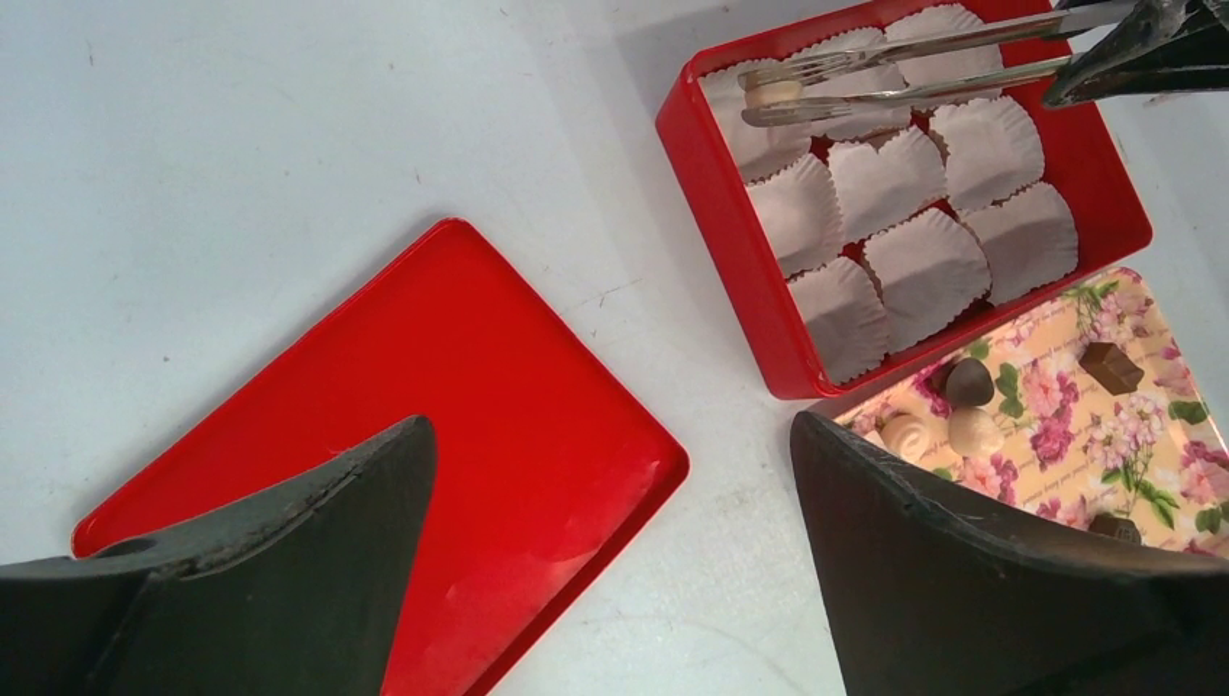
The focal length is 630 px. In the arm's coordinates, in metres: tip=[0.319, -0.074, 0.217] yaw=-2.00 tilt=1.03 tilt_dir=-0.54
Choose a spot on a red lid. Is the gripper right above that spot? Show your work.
Red lid: at (445, 347)
Where the gripper would land: (547, 430)
Offset right in the image ≈ -0.057 m
Offset up in the image ≈ 0.047 m
Image right, in the arm's axes = (cos(yaw), sin(yaw)) = (cos(-2.00), sin(-2.00)) = (-0.416, -0.909)
Image up, in the arm's axes = (-sin(yaw), cos(yaw)) = (0.909, -0.416)
Move = offset right * image right + offset up * image up = -0.057 * (-0.416, -0.909) + 0.047 * (0.909, -0.416) = (0.066, 0.032) m
Goal = tip + move = (0.319, -0.074) + (0.066, 0.032) = (0.385, -0.042) m
Length of the move = sqrt(0.066^2 + 0.032^2) = 0.073 m
Lined up (within 0.02 m)? 0.073 >= 0.02, so no
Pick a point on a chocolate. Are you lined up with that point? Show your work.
Chocolate: at (1107, 363)
Where the gripper would land: (547, 430)
Offset right in the image ≈ 0.375 m
Offset up in the image ≈ 0.043 m
Image right, in the arm's axes = (cos(yaw), sin(yaw)) = (cos(-2.00), sin(-2.00)) = (-0.416, -0.909)
Image up, in the arm's axes = (-sin(yaw), cos(yaw)) = (0.909, -0.416)
Move = offset right * image right + offset up * image up = 0.375 * (-0.416, -0.909) + 0.043 * (0.909, -0.416) = (-0.117, -0.359) m
Goal = tip + move = (0.319, -0.074) + (-0.117, -0.359) = (0.202, -0.433) m
Length of the move = sqrt((-0.117)^2 + (-0.359)^2) = 0.378 m
Lined up (within 0.02 m)? 0.378 >= 0.02, so no
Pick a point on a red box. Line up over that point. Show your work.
Red box: at (1086, 173)
Where the gripper would land: (547, 430)
Offset right in the image ≈ 0.343 m
Offset up in the image ≈ 0.164 m
Image right, in the arm's axes = (cos(yaw), sin(yaw)) = (cos(-2.00), sin(-2.00)) = (-0.416, -0.909)
Image up, in the arm's axes = (-sin(yaw), cos(yaw)) = (0.909, -0.416)
Move = offset right * image right + offset up * image up = 0.343 * (-0.416, -0.909) + 0.164 * (0.909, -0.416) = (0.006, -0.380) m
Goal = tip + move = (0.319, -0.074) + (0.006, -0.380) = (0.325, -0.454) m
Length of the move = sqrt(0.006^2 + (-0.380)^2) = 0.380 m
Lined up already (within 0.02 m)? 0.380 >= 0.02, so no
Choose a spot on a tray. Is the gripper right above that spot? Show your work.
Tray: at (1119, 456)
Where the gripper would land: (547, 430)
Offset right in the image ≈ 0.394 m
Offset up in the image ≈ -0.019 m
Image right, in the arm's axes = (cos(yaw), sin(yaw)) = (cos(-2.00), sin(-2.00)) = (-0.416, -0.909)
Image up, in the arm's axes = (-sin(yaw), cos(yaw)) = (0.909, -0.416)
Move = offset right * image right + offset up * image up = 0.394 * (-0.416, -0.909) + (-0.019) * (0.909, -0.416) = (-0.181, -0.350) m
Goal = tip + move = (0.319, -0.074) + (-0.181, -0.350) = (0.138, -0.424) m
Length of the move = sqrt((-0.181)^2 + (-0.350)^2) = 0.394 m
Lined up (within 0.02 m)? 0.394 >= 0.02, so no
